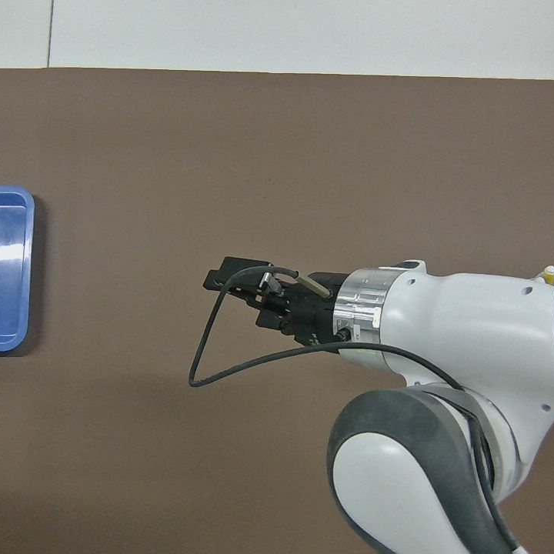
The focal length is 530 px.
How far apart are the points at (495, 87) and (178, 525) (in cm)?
91.3
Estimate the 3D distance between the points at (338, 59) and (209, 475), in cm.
74.3
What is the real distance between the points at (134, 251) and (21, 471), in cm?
38.6
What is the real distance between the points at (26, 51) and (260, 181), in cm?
47.7
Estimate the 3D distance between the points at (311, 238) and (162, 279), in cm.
26.0
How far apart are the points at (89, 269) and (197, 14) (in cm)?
49.9
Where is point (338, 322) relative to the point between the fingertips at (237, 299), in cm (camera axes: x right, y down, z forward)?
9.5, 1.3, -15.2
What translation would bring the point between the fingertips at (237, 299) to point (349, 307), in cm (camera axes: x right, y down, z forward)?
10.4, 0.0, -15.8
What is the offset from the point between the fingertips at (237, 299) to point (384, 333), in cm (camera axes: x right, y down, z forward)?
12.8, 1.9, -18.0
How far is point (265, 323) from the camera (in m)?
0.62
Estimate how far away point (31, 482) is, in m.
0.82
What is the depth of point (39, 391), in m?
0.85
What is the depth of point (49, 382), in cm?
85.0
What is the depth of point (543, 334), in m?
0.34
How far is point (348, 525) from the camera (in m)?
0.34
